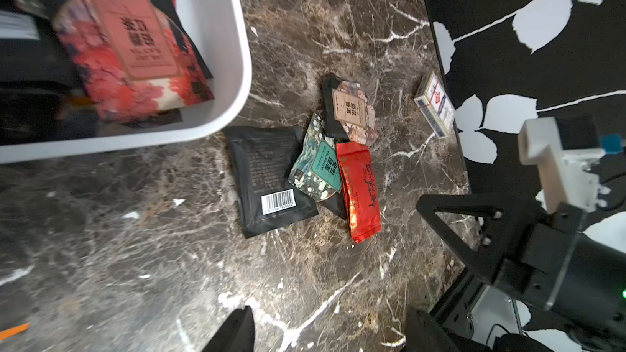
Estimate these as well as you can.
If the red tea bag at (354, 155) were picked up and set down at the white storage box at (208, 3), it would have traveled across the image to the left.
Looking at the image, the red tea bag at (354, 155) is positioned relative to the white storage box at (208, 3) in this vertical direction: down.
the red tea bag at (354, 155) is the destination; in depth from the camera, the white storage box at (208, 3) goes farther
